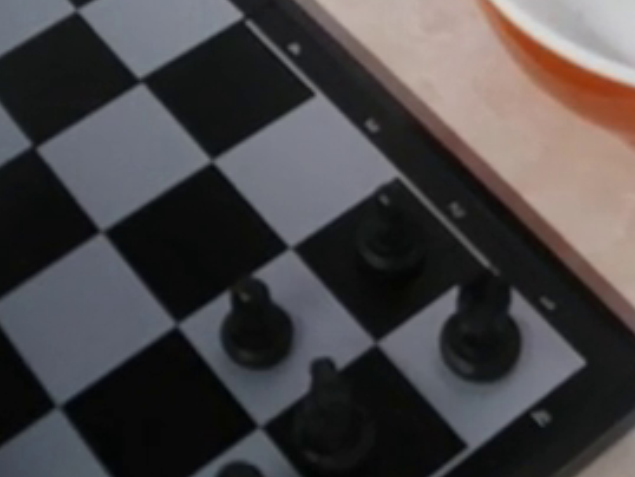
Depth to the surface at (579, 364), please. (in centimetres) No need to be exact.
Approximately 26 cm.
Kindly provide the distance between the surface at (86, 53) and the surface at (298, 456). (in centimetres) No need to be exact.
Approximately 13 cm.
What's the camera depth reading for the surface at (298, 456) (centimetres)? No need to be exact.
Approximately 25 cm.
How far off is the surface at (459, 140) from whoever took this picture (centimetres)? No need to be exact.
Approximately 31 cm.
What's the range from the camera to the surface at (5, 81) (centimetres)? No need to be exact.
Approximately 31 cm.
I want to know how far the surface at (596, 223) is from the surface at (5, 81). (in centimetres) No need to be exact.
Approximately 15 cm.
Need the closer of the surface at (596, 223) and the surface at (459, 390) to the camera.
The surface at (459, 390).
distance camera the surface at (86, 53)
(in centimetres) No need to be exact.
Approximately 31 cm.
